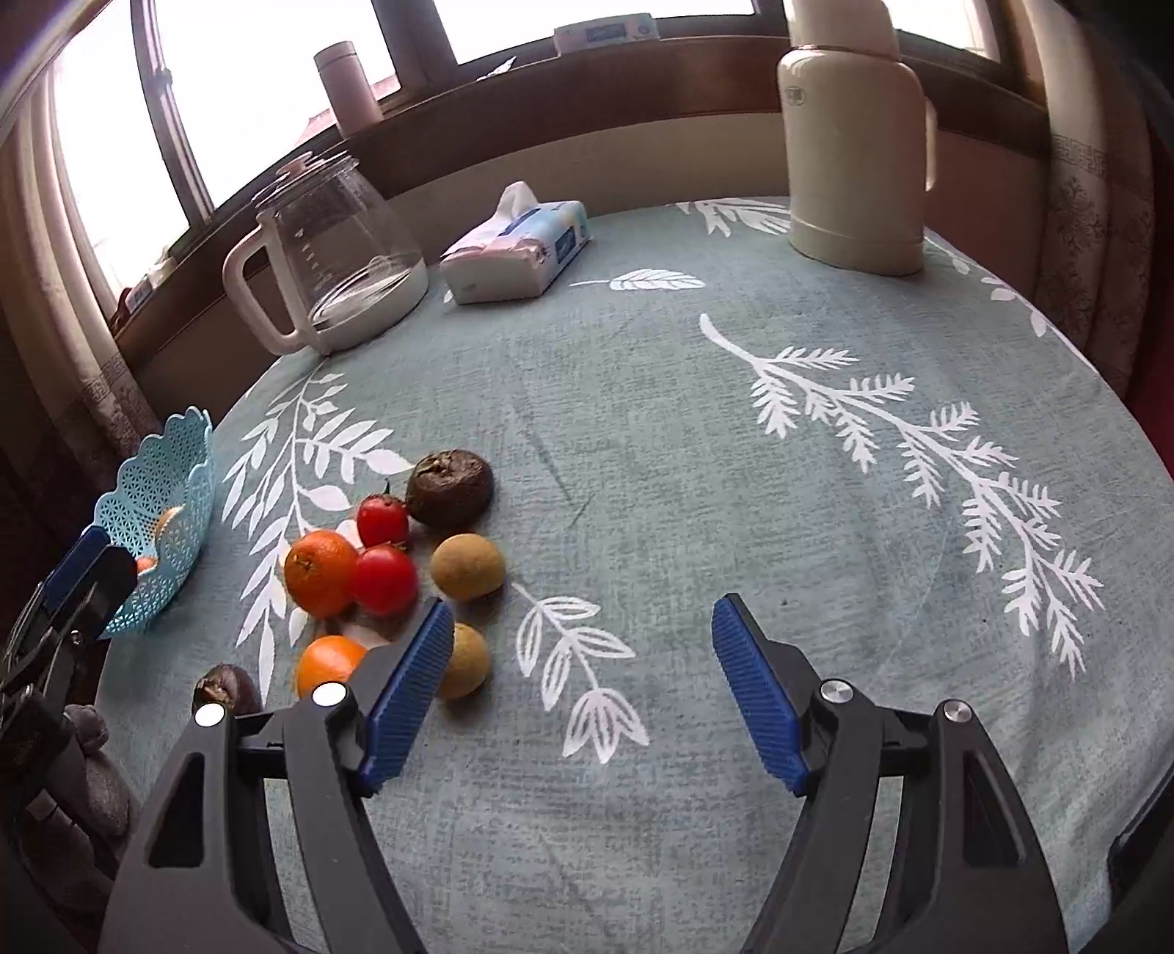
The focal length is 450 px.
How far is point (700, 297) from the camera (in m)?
0.28
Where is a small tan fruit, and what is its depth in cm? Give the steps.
Pixel: (467, 564)
Edges: (452, 536), (481, 595)
Size in the image = sqrt((481 - 452)^2 + (595 - 536)^2) = 66 px
True size: about 2.5 cm
Distance = focal length * true size / size in the image = 450 * 2.5 / 66 = 17.0 cm
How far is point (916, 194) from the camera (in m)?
0.22
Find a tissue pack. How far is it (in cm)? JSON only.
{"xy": [503, 260], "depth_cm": 32.7}
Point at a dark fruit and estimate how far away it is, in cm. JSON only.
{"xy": [450, 485], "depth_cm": 19.3}
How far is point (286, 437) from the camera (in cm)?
30.3
